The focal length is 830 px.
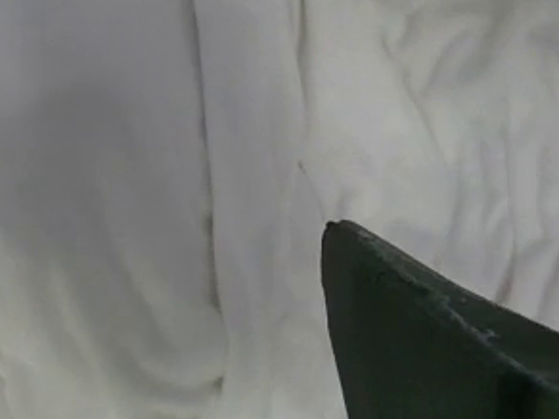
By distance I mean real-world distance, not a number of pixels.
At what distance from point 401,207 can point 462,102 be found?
0.105ft

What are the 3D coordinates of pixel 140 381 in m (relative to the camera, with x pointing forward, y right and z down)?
(0.221, -0.037, 0.045)

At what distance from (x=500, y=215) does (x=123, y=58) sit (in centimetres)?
10.7

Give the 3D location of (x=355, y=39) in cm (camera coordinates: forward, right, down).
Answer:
(22.7, 2.0, -4.6)

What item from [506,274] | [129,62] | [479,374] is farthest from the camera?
[506,274]

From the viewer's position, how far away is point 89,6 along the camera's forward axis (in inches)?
8.35

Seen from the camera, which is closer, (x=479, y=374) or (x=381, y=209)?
(x=479, y=374)

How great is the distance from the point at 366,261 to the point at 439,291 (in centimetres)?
1.8

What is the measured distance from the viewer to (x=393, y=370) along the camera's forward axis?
0.384 feet

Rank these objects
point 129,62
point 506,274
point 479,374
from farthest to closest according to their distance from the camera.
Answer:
1. point 506,274
2. point 129,62
3. point 479,374

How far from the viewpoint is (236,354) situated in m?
0.228

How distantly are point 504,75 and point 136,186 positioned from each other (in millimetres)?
101

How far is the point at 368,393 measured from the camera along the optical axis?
12.9 cm

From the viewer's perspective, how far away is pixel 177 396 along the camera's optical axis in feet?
0.747

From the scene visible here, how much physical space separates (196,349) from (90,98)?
7.3 centimetres

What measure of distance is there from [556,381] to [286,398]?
154 millimetres

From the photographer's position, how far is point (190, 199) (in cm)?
22.0

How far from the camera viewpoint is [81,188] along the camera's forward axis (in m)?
0.212

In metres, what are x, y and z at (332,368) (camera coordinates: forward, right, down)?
(0.235, 0.013, 0.042)

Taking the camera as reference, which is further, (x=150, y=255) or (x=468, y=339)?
(x=150, y=255)

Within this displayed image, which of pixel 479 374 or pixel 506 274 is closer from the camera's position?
pixel 479 374

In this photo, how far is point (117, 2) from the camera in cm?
21.3

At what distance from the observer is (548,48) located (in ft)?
0.763
